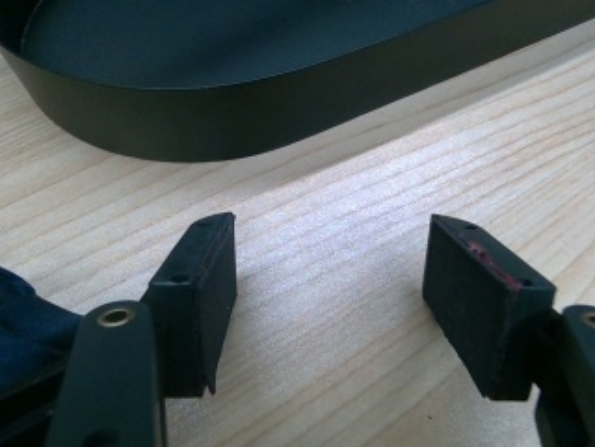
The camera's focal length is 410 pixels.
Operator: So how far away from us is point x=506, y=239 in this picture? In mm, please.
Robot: 118
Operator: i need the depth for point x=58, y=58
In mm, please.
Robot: 154
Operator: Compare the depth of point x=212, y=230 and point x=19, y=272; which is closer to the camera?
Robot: point x=212, y=230
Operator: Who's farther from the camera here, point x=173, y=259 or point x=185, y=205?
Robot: point x=185, y=205
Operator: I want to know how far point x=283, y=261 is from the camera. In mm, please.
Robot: 113
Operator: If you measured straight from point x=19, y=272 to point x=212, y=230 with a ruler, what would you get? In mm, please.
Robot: 65
